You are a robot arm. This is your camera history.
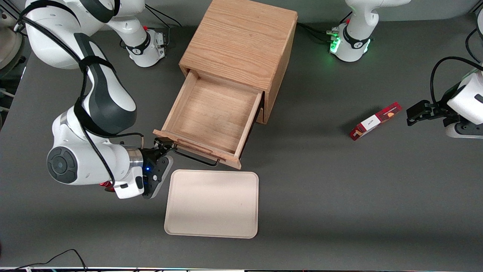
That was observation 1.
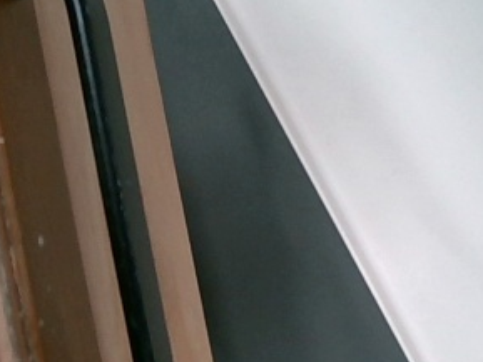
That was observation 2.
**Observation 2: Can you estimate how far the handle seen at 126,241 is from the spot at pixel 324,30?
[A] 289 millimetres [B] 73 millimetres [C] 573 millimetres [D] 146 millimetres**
A

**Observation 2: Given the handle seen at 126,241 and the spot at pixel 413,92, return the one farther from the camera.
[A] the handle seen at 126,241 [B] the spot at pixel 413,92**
B

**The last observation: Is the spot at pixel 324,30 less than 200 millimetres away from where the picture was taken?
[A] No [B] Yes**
A

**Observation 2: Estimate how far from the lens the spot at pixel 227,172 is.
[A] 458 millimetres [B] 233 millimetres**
A

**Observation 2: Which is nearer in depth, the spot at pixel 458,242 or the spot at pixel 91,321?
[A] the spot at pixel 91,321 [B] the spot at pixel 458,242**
A

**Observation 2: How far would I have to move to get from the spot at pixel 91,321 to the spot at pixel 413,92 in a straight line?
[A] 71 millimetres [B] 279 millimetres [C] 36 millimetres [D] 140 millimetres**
B

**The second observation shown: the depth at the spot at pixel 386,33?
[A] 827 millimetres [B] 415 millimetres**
B

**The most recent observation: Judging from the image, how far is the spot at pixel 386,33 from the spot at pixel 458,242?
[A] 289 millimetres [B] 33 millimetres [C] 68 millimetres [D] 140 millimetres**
D

